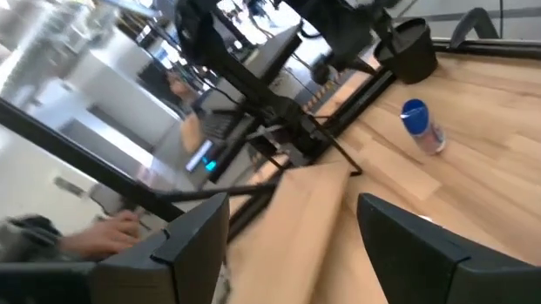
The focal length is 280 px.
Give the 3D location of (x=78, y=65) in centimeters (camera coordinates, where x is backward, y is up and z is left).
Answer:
(-438.6, 134.5, 299.0)

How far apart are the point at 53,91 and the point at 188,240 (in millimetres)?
5519

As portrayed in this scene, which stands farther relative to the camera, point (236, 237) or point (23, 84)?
point (23, 84)

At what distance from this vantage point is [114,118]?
4.724 meters

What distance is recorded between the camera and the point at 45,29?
3911 mm

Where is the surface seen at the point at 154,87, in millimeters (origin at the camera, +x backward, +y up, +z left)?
(-4800, 1094, 1967)

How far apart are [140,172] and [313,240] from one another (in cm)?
509.7

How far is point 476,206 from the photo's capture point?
38.6 cm

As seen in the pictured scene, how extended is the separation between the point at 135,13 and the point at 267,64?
4.314 meters

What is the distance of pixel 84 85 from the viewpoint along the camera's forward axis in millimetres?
4484

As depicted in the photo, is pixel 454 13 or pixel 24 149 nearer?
pixel 454 13

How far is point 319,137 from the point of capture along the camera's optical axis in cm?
72.9

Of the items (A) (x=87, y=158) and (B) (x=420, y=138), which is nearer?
(B) (x=420, y=138)

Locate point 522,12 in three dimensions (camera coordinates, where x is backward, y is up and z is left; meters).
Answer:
(-1.756, 0.864, -1.564)

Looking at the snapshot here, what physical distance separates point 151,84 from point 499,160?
16.715 ft

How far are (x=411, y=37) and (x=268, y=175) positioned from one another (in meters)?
0.503

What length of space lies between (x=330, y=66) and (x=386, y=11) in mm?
111

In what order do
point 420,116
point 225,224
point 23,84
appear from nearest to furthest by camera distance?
point 225,224 < point 420,116 < point 23,84

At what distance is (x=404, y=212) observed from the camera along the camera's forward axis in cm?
8.7

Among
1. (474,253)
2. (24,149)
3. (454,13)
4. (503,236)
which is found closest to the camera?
(474,253)

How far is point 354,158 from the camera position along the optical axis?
630mm

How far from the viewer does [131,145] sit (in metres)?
4.888

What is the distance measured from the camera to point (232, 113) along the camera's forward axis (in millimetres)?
1185
